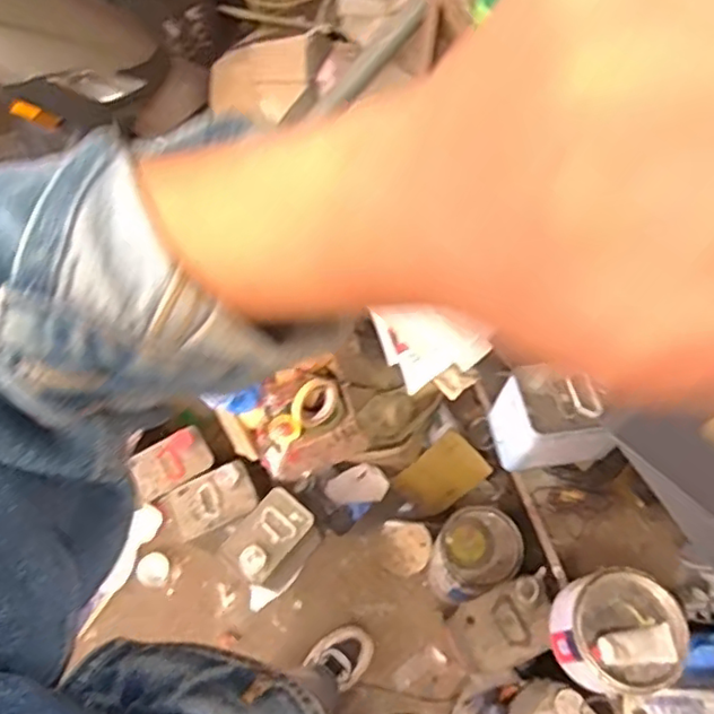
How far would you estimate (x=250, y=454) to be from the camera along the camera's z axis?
127.1 cm

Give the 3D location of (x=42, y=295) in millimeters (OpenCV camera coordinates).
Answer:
(-94, -18, 200)

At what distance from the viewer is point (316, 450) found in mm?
1266

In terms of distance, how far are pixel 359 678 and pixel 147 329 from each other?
1.32 meters

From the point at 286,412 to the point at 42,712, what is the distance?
3.377 feet

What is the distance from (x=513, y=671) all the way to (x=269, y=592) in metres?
0.53

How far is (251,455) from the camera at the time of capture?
4.171 ft

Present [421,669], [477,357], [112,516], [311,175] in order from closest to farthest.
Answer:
[311,175], [112,516], [477,357], [421,669]

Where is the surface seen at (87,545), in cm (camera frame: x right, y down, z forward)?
(-11.8, 8.3, 29.3)

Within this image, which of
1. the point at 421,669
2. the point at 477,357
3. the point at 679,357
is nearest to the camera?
the point at 679,357

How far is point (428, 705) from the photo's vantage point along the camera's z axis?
133.2 cm

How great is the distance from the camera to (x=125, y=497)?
0.923ft

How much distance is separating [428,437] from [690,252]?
1421mm

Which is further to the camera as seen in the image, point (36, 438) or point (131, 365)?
point (36, 438)

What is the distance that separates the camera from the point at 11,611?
0.715 feet

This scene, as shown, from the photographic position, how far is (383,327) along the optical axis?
1.19 meters

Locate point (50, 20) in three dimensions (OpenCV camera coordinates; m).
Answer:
(-0.620, -0.680, 1.350)

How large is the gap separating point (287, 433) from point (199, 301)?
1.06 meters

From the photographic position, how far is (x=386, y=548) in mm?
1454

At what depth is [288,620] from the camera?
1412 millimetres

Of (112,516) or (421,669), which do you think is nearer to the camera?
(112,516)

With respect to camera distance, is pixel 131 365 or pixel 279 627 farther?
pixel 279 627

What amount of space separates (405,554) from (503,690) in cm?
32.6
